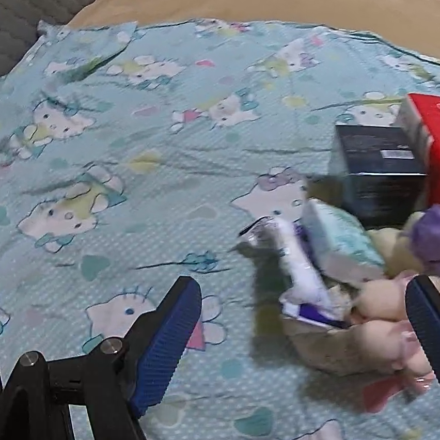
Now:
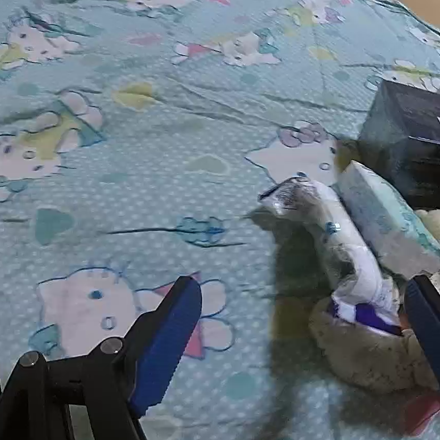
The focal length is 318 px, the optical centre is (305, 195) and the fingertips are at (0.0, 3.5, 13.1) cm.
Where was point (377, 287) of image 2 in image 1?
[314, 291]
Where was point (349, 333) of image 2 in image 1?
[303, 327]
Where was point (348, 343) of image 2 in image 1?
[307, 336]
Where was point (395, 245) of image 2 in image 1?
[333, 261]
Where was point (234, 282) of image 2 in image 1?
[225, 296]
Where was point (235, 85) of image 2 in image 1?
[222, 144]
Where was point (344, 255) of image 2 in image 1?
[287, 271]
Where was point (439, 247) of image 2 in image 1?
[376, 259]
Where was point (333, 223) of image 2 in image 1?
[284, 249]
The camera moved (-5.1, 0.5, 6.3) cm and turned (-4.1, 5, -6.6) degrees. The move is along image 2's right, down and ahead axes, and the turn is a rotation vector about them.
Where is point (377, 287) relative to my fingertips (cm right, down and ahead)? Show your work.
Same point in image 1: (314, 291)
Lens distortion: small
Corrected for the turn = (314, 291) rotated by (4.1, -5, 6.6) degrees = (277, 266)
Shift in x = 277 − 377 = -100 px
Pixels from centre = 277 − 305 = -28 px
Depth = (focal length × move right − pixels from centre × move ahead) / shift = (318 × (-5.1) − (-28) × 6.3) / (-100) = (-1621.8 − (-176.4)) / (-100) = -1445.4 / (-100) = 14.5 cm
Right of the camera ≈ 3.4 cm
Down from the camera ≈ 4.4 cm
From the fingertips = (right, down, depth) − fingertips = (3.4, 4.4, 14.5) − (0.0, 3.5, 13.1) = (3.4, 0.9, 1.4) cm
Is that point where the fingertips would close? maybe
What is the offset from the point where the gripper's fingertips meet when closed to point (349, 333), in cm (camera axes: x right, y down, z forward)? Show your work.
Same point in image 1: (303, 327)
Lens distortion: significant, but it mostly cancels in the depth
Corrected for the turn = (303, 327) rotated by (4.1, -5, 6.6) degrees = (262, 299)
Shift in x = 262 − 349 = -87 px
Pixels from centre = 262 − 305 = -43 px
Depth = (focal length × move right − pixels from centre × move ahead) / shift = (318 × (-5.1) − (-43) × 6.3) / (-87) = (-1621.8 − (-270.9)) / (-87) = -1350.9 / (-87) = 15.5 cm
Right of the camera ≈ 2.3 cm
Down from the camera ≈ 7.2 cm
From the fingertips = (right, down, depth) − fingertips = (2.3, 7.2, 15.5) − (0.0, 3.5, 13.1) = (2.3, 3.7, 2.4) cm
Is that point where the fingertips would close? no
